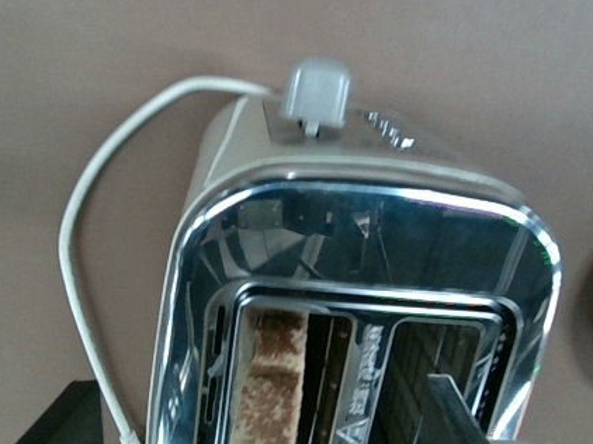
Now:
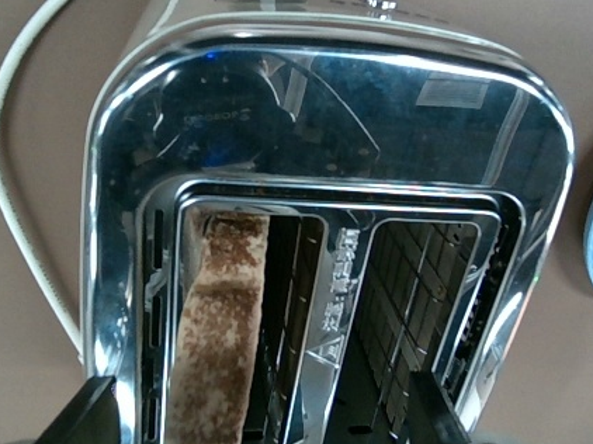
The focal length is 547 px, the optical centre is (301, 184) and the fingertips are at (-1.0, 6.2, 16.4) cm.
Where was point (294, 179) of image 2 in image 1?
[330, 284]
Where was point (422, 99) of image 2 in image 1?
[431, 225]
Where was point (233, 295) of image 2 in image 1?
[280, 377]
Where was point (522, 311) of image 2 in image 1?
[525, 403]
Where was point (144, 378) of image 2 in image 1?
out of view
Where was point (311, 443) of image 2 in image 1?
out of view
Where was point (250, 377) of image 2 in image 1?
out of view
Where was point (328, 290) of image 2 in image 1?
[355, 377]
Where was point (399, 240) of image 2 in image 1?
[419, 337]
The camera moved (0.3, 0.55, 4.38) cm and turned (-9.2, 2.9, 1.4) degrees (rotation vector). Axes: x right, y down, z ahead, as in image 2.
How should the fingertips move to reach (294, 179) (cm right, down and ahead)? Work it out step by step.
In image 1: (330, 284)
Lens distortion: small
With the camera's turn undone = (330, 284) rotated by (9.2, -2.9, -1.4) degrees = (303, 195)
Disparity in y = 195 - 179 = 16 px
Pixels from centre = 195 - 184 = 11 px
Depth = (focal length * move down - pixels from centre * move ahead) / disparity = (547 * 0.55 - 11 * 4.38) / 16 = (300.85 - 48.18) / 16 = 252.67 / 16 = 15.8 cm
Right of the camera = (x - centre x) * depth / focal length = (294 - 301) * 15.8 / 547 = -0.2 cm
Down from the camera = (y - centre y) * depth / focal length = (179 - 184) * 15.8 / 547 = -0.1 cm
Offset = (right, down, depth) - fingertips = (-0.2, -0.1, 15.8) - (-1.0, 6.2, 16.4) = (0.8, -6.3, -0.6) cm
Is that point where the fingertips would close? no
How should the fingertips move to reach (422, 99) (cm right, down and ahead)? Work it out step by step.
In image 1: (431, 225)
Lens distortion: small
With the camera's turn undone = (431, 225) rotated by (9.2, -2.9, -1.4) degrees = (402, 134)
Disparity in y = 134 - 99 = 35 px
Pixels from centre = 134 - 184 = -50 px
Depth = (focal length * move down - pixels from centre * move ahead) / disparity = (547 * 0.55 - (-50) * 4.38) / 35 = (300.85 - (-219)) / 35 = 519.85 / 35 = 14.9 cm
Right of the camera = (x - centre x) * depth / focal length = (422 - 301) * 14.9 / 547 = 3.3 cm
Down from the camera = (y - centre y) * depth / focal length = (99 - 184) * 14.9 / 547 = -2.3 cm
Offset = (right, down, depth) - fingertips = (3.3, -2.3, 14.9) - (-1.0, 6.2, 16.4) = (4.3, -8.5, -1.5) cm
Is that point where the fingertips would close? no
